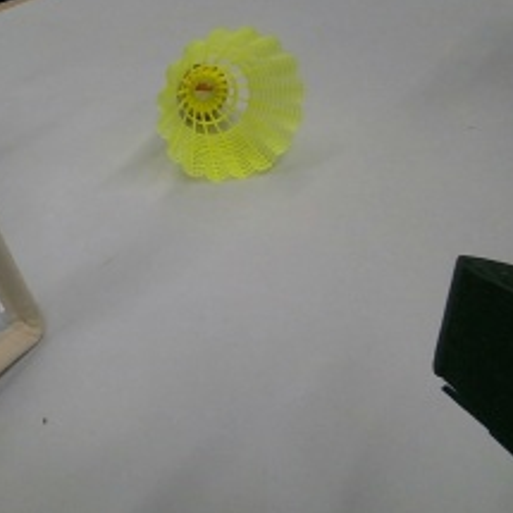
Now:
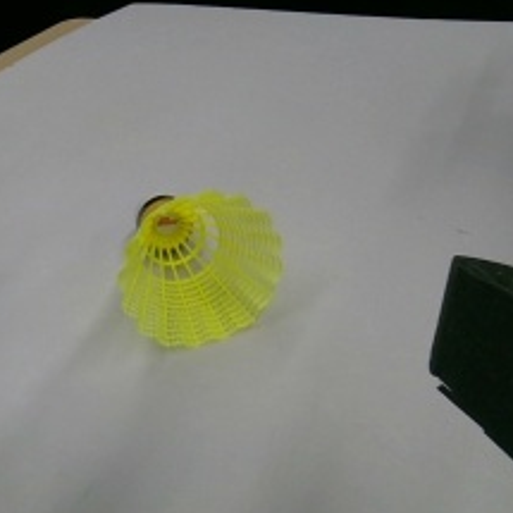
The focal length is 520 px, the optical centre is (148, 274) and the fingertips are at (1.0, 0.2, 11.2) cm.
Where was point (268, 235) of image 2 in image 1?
[292, 86]
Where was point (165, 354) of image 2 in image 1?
[189, 183]
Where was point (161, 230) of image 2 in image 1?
[197, 95]
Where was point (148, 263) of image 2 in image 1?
[182, 116]
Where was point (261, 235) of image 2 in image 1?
[286, 88]
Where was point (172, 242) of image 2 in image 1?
[207, 107]
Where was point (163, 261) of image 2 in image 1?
[196, 120]
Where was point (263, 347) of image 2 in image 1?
[276, 190]
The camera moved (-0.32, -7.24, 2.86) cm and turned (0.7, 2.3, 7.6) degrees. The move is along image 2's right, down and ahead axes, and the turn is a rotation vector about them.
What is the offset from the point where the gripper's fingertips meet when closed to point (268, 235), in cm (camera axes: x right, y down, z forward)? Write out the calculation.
Same point in image 1: (292, 86)
Lens distortion: small
Corrected for the turn = (292, 86) rotated by (-0.7, -2.3, -7.6) degrees = (244, 79)
Disparity in y = 79 - 235 = -156 px
Pixels from centre = 79 - 274 = -195 px
Depth = (focal length * move down - pixels from centre * move ahead) / disparity = (520 * (-7.24) - (-195) * 2.86) / (-156) = (-3764.8 - (-557.7)) / (-156) = -3207.1 / (-156) = 20.6 cm
Right of the camera = (x - centre x) * depth / focal length = (268 - 148) * 20.6 / 520 = 4.8 cm
Down from the camera = (y - centre y) * depth / focal length = (235 - 274) * 20.6 / 520 = -1.5 cm
From the fingertips = (right, down, depth) - fingertips = (4.8, -1.5, 20.6) - (1.0, 0.2, 11.2) = (3.8, -1.7, 9.4) cm
Is that point where the fingertips would close? no
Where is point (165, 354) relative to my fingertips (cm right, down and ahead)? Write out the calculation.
Same point in image 1: (189, 183)
Lens distortion: small
Corrected for the turn = (189, 183) rotated by (-0.7, -2.3, -7.6) degrees = (156, 186)
Disparity in y = 186 - 354 = -168 px
Pixels from centre = 186 - 274 = -88 px
Depth = (focal length * move down - pixels from centre * move ahead) / disparity = (520 * (-7.24) - (-88) * 2.86) / (-168) = (-3764.8 - (-251.68)) / (-168) = -3513.12 / (-168) = 20.9 cm
Right of the camera = (x - centre x) * depth / focal length = (165 - 148) * 20.9 / 520 = 0.7 cm
Down from the camera = (y - centre y) * depth / focal length = (354 - 274) * 20.9 / 520 = 3.2 cm
From the fingertips = (right, down, depth) - fingertips = (0.7, 3.2, 20.9) - (1.0, 0.2, 11.2) = (-0.3, 3.0, 9.7) cm
Is that point where the fingertips would close? no
